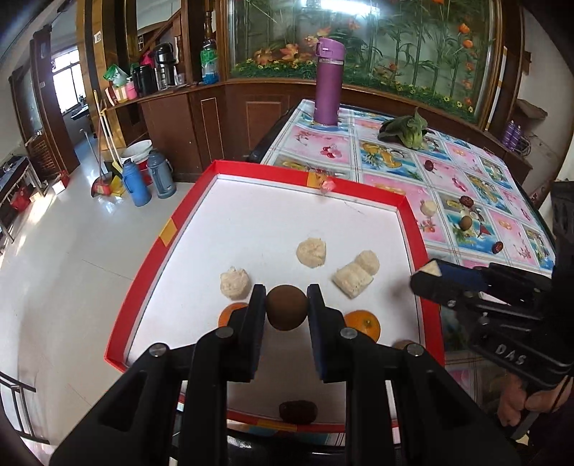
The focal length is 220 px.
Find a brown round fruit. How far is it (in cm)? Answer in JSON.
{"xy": [286, 307], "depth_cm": 10.2}
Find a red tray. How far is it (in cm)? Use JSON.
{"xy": [144, 272], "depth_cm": 16.2}
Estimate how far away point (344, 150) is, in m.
0.395
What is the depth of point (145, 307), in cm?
16.3
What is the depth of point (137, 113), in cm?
140.5
